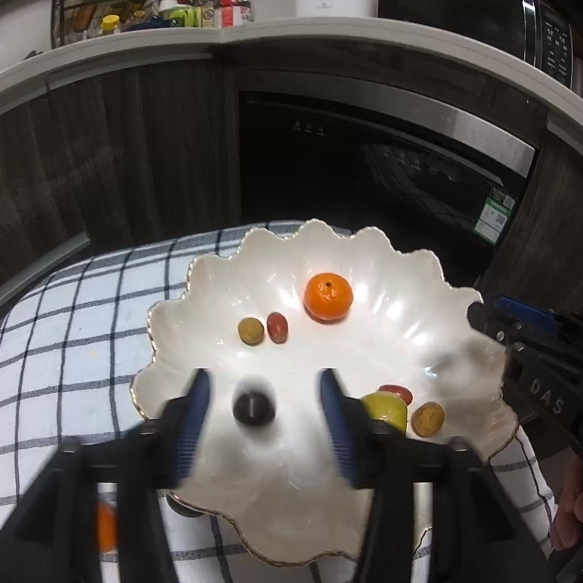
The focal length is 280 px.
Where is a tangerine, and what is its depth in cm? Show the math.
Pixel: (328, 292)
Edge pixels: (305, 289), (351, 304)
Span in pixels = √((351 − 305)² + (304 − 289)²) = 48 px
Real span ≈ 4.5 cm
Distance from the camera = focal length × real span / span in pixels = 280 × 4.5 / 48 = 26.2 cm
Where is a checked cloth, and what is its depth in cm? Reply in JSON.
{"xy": [57, 367], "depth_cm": 21.9}
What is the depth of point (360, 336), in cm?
25.1
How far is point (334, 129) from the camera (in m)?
0.410
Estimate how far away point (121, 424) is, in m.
0.193
